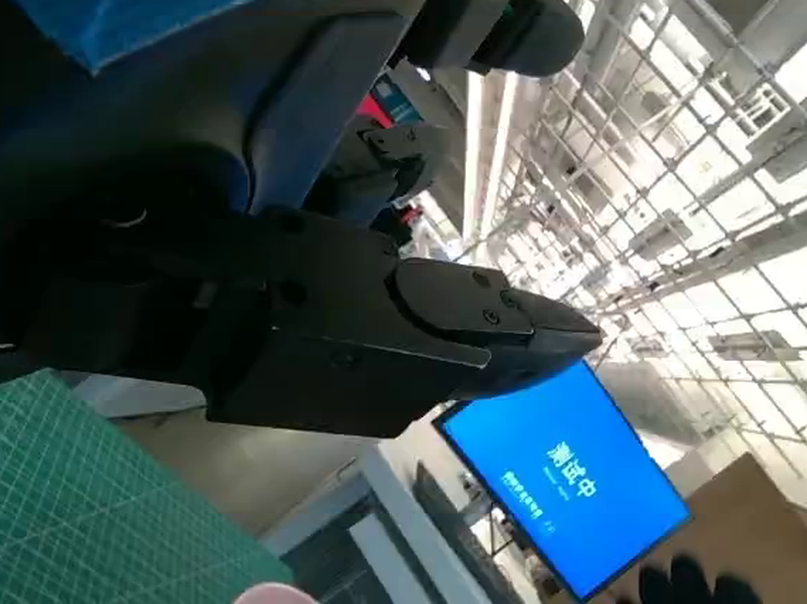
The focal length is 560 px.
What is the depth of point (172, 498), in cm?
44.0
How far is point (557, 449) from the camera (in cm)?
118.4
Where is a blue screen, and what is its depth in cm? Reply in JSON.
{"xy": [569, 487], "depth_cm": 118.0}
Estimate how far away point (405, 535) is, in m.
1.01
